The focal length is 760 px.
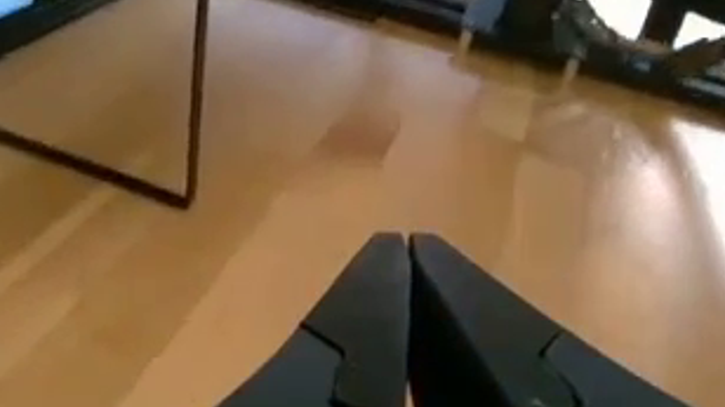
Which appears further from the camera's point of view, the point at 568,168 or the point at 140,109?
the point at 568,168

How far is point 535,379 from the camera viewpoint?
0.068 m

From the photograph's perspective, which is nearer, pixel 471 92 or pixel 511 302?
pixel 511 302

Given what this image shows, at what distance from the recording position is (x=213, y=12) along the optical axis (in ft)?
2.256

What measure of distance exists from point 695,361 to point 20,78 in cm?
45.8

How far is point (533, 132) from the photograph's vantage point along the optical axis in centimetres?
61.3

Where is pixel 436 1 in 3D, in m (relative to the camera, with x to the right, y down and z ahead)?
(0.076, -0.211, 0.782)

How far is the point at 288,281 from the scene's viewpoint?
40.3cm

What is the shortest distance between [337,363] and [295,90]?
534mm

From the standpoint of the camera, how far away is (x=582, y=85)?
720mm

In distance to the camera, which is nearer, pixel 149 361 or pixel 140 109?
pixel 149 361

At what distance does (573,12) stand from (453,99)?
203 millimetres

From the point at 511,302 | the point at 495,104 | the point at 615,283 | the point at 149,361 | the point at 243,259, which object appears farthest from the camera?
the point at 495,104

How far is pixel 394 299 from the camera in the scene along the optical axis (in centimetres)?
8.5

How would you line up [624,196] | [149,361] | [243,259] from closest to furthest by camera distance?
[149,361], [243,259], [624,196]

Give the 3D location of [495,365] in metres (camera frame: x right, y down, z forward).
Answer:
(0.012, 0.015, 0.071)

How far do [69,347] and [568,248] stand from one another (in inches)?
11.81

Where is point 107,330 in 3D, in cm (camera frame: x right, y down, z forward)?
(-11.7, 5.8, 34.7)

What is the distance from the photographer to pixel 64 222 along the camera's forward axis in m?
0.401

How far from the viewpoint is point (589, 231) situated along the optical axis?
50.7 cm

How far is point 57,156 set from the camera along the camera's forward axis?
17.50 inches

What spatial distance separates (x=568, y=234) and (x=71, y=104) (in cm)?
33.8

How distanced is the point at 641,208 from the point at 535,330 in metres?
0.504
